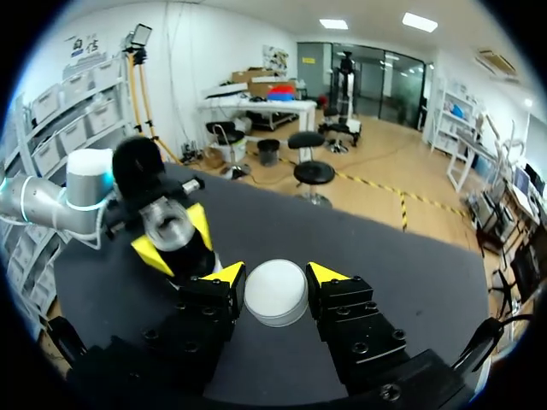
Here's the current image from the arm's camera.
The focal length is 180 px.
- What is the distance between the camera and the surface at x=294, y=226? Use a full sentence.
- The surface at x=294, y=226 lies at roughly 14.4 in from the camera.
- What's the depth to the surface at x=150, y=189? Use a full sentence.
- From the viewpoint of this photo, the surface at x=150, y=189 is 7.3 in away.
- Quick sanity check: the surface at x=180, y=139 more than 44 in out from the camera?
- yes
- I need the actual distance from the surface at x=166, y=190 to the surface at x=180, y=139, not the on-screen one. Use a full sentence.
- The distance of the surface at x=166, y=190 from the surface at x=180, y=139 is about 100.4 in.
